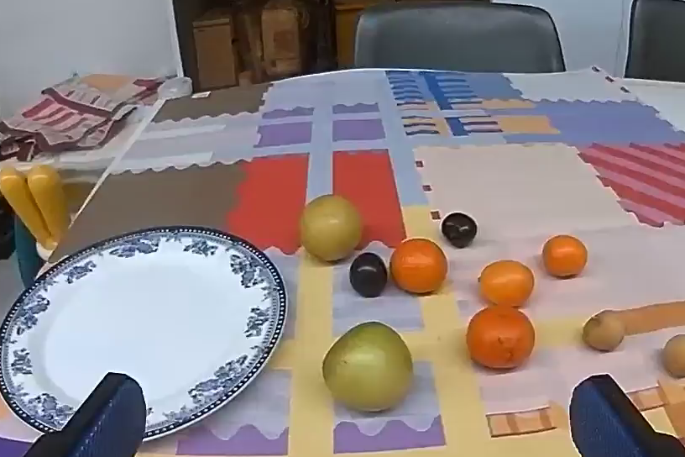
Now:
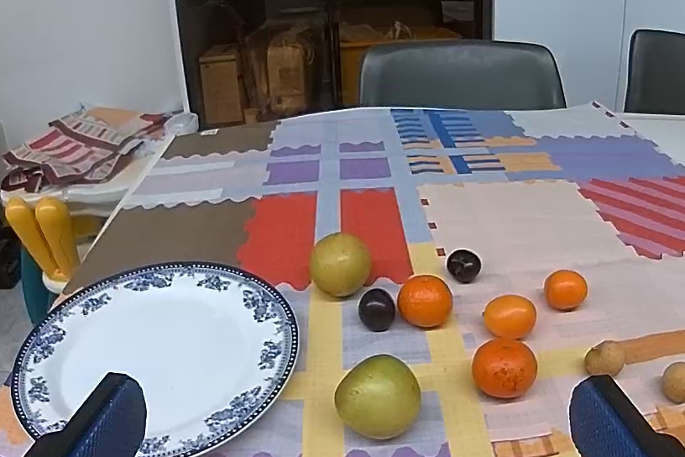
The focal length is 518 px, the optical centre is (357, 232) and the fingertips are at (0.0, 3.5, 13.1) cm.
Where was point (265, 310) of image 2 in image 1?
[253, 275]
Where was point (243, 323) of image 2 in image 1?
[230, 289]
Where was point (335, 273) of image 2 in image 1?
[326, 237]
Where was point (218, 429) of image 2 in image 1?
[202, 401]
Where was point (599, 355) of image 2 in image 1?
[599, 325]
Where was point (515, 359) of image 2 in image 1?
[512, 329]
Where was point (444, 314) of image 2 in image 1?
[438, 280]
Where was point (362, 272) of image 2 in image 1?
[353, 236]
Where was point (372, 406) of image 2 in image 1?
[361, 377]
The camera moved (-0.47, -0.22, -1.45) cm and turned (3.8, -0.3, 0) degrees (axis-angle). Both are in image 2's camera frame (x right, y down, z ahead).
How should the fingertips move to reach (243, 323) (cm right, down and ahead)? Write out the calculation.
Match in image 1: (230, 289)
Lens distortion: too large to triangulate
Depth by eye ≈ 37.4 cm
Right of the camera ≈ -8.5 cm
Down from the camera ≈ 6.8 cm
Offset = (right, down, depth) - fingertips = (-8.5, 6.8, 37.4) - (0.0, 3.5, 13.1) = (-8.5, 3.3, 24.3) cm
Between the fingers? no
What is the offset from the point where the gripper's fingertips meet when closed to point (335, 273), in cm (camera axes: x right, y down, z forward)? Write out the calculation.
Match in image 1: (326, 237)
Lens distortion: small
Corrected for the turn = (326, 237) rotated by (-3.8, 0.3, 0) degrees = (329, 271)
Shift in x = 329 - 335 = -6 px, too small to triangulate
Depth by eye ≈ 38.7 cm
Right of the camera = (x - centre x) × depth / focal length = (335 - 357) × 38.7 / 518 = -1.6 cm
Down from the camera = (y - centre y) × depth / focal length = (273 - 232) × 38.7 / 518 = 3.1 cm
Offset = (right, down, depth) - fingertips = (-1.6, 3.1, 38.7) - (0.0, 3.5, 13.1) = (-1.6, -0.4, 25.6) cm
Between the fingers? no
